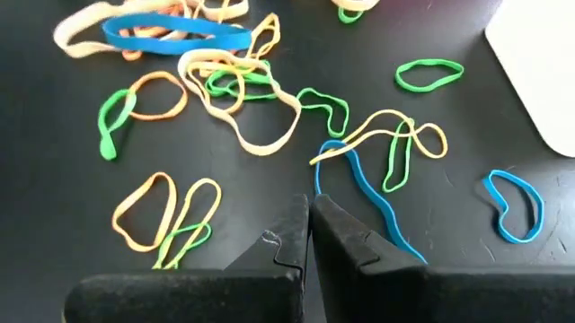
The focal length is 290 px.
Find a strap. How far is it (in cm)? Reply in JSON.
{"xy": [498, 173], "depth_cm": 26.8}
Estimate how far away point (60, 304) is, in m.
0.23
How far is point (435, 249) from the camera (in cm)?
24.5
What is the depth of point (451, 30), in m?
0.34
